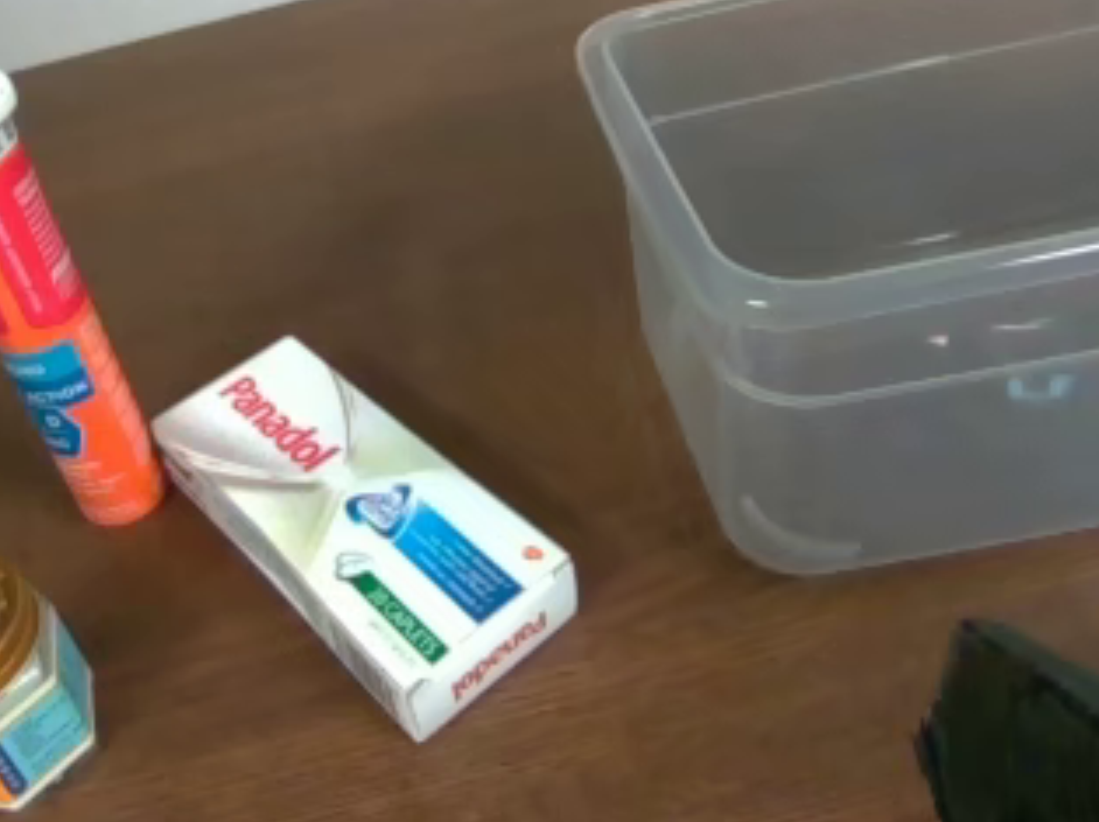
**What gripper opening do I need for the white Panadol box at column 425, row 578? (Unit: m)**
About 0.051 m across.

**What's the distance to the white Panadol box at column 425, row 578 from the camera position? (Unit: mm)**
267 mm or so.

